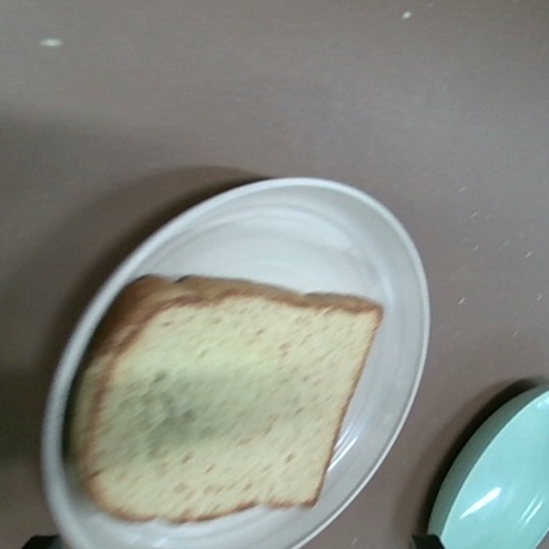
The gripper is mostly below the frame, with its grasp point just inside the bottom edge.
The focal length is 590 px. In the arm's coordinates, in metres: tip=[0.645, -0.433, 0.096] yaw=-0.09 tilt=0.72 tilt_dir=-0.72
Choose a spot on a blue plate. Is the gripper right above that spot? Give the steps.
Blue plate: pixel (506, 489)
Where the gripper would land: (114, 401)
Error right in the image: about 0.322 m
Error up in the image: about -0.235 m
Image right, in the arm's axes = (cos(yaw), sin(yaw)) = (cos(-0.09), sin(-0.09)) = (0.996, -0.090)
Image up, in the arm's axes = (-sin(yaw), cos(yaw)) = (0.090, 0.996)
Move = error right * image right + error up * image up = 0.322 * (0.996, -0.090) + (-0.235) * (0.090, 0.996) = (0.300, -0.263) m
Goal = tip + move = (0.645, -0.433) + (0.300, -0.263) = (0.945, -0.696) m
Distance to move = sqrt(0.300^2 + (-0.263)^2) = 0.399 m
Lined up (within 0.02 m)? 0.399 >= 0.02, so no
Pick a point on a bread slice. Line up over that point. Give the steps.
Bread slice: pixel (217, 383)
Where the gripper would land: (114, 401)
Error right in the image: about 0.047 m
Error up in the image: about -0.012 m (measured in the arm's xy plane; from this camera angle, the point appears above the landing spot)
Image right, in the arm's axes = (cos(yaw), sin(yaw)) = (cos(-0.09), sin(-0.09)) = (0.996, -0.090)
Image up, in the arm's axes = (-sin(yaw), cos(yaw)) = (0.090, 0.996)
Move = error right * image right + error up * image up = 0.047 * (0.996, -0.090) + (-0.012) * (0.090, 0.996) = (0.046, -0.016) m
Goal = tip + move = (0.645, -0.433) + (0.046, -0.016) = (0.691, -0.449) m
Distance to move = sqrt(0.046^2 + (-0.016)^2) = 0.049 m
Lined up before moving (within 0.02 m)? 0.049 >= 0.02, so no
